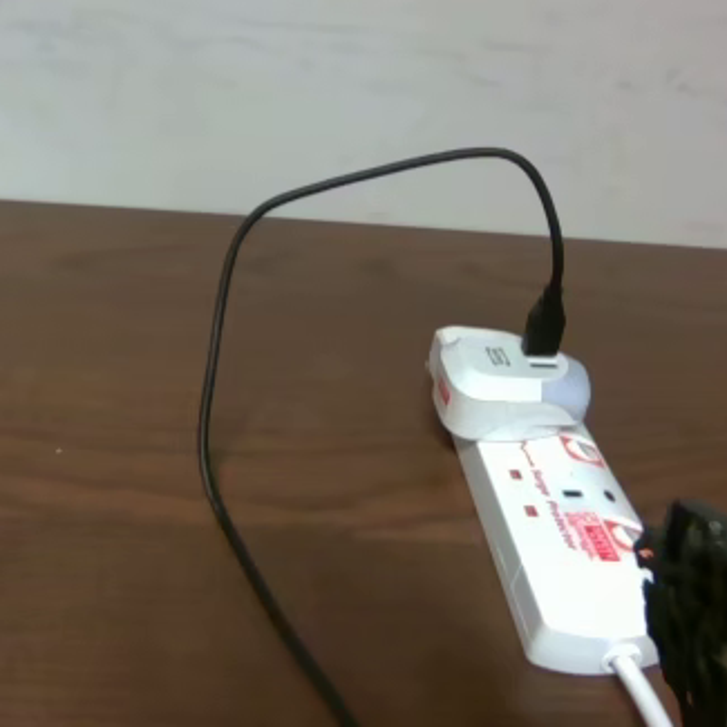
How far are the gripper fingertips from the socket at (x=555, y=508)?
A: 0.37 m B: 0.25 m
B
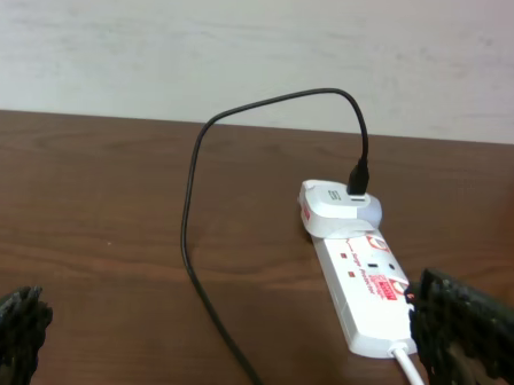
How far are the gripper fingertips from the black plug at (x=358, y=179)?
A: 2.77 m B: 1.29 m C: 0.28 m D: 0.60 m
C
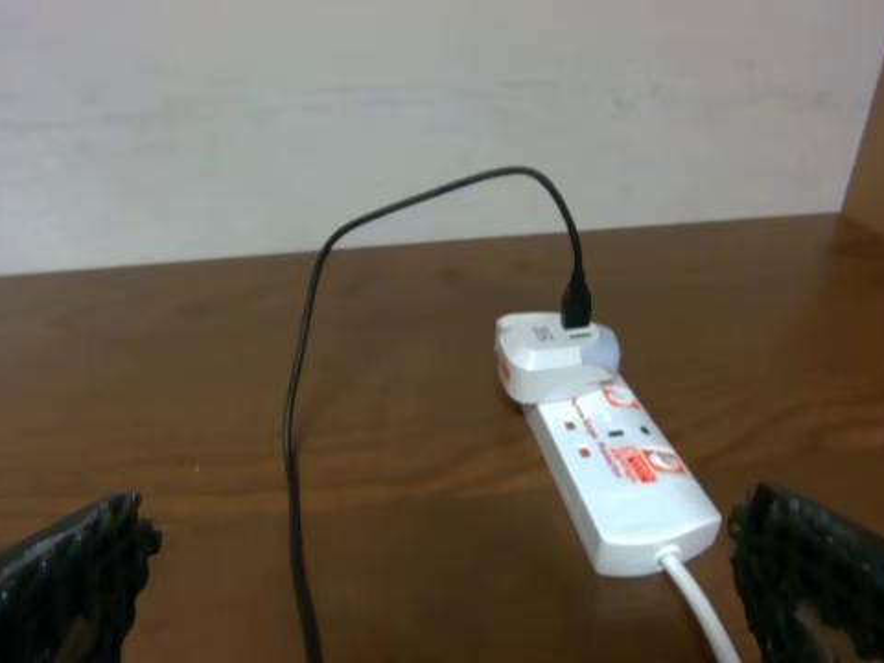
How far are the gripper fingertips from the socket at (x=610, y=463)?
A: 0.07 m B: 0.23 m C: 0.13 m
B
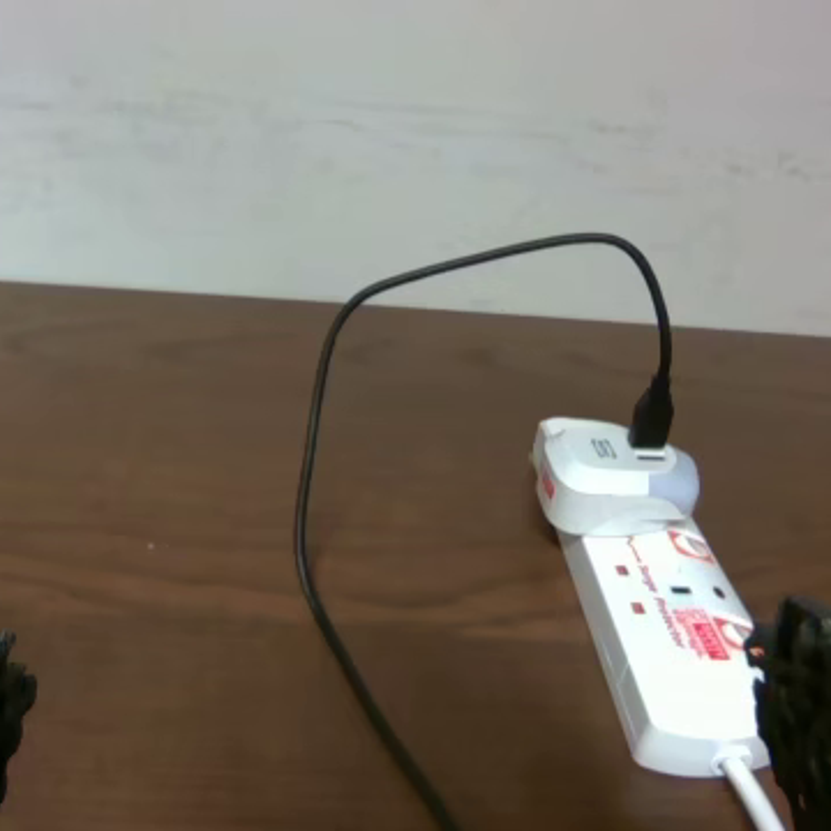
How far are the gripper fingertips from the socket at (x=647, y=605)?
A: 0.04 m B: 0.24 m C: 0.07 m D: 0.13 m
B
